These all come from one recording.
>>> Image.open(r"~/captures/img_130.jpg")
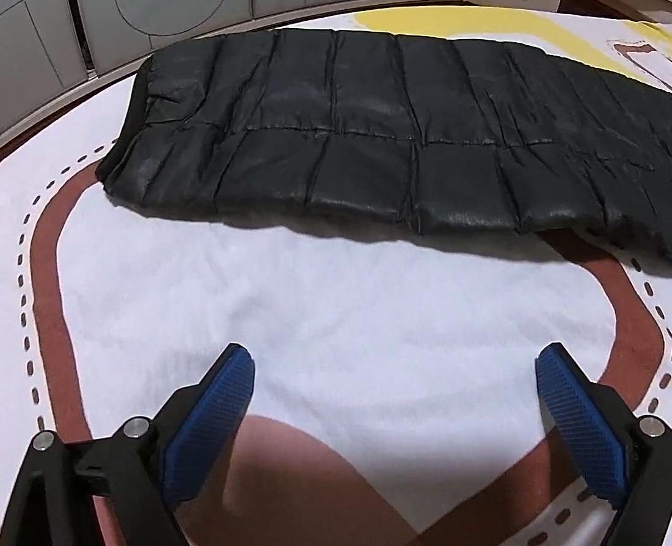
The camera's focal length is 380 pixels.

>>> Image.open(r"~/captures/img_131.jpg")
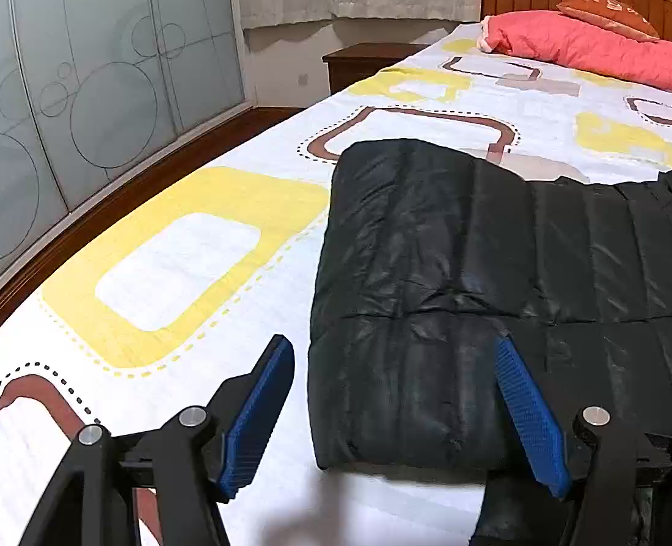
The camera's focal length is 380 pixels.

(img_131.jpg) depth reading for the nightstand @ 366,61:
1.303m.
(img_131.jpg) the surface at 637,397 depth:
0.131m.
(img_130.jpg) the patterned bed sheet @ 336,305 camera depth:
0.120m.
